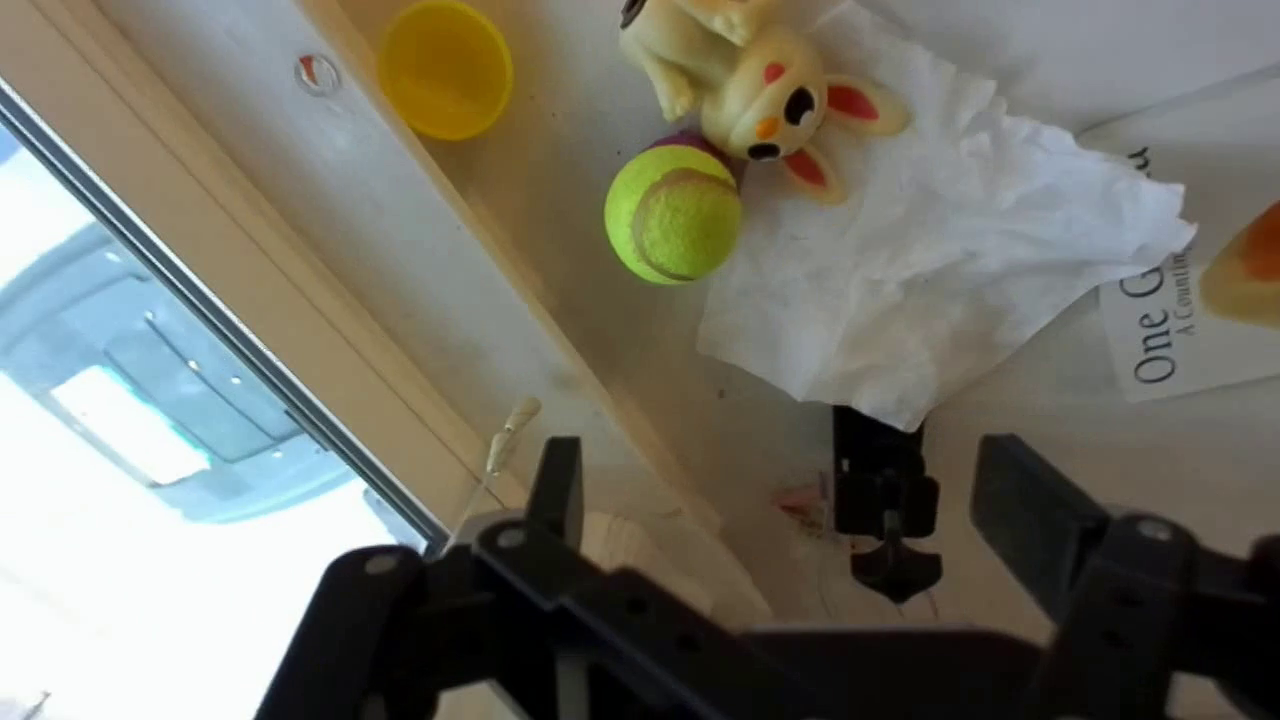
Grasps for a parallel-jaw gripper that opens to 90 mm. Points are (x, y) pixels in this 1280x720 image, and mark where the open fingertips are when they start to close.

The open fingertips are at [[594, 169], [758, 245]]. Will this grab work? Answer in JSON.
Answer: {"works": true}

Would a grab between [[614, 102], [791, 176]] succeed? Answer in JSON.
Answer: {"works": false, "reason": "slips"}

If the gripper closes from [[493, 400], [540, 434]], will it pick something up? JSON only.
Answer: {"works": true}

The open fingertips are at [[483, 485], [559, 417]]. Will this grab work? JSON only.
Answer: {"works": false, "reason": "slips"}

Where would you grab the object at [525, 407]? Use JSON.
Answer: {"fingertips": [[491, 400], [541, 436]]}

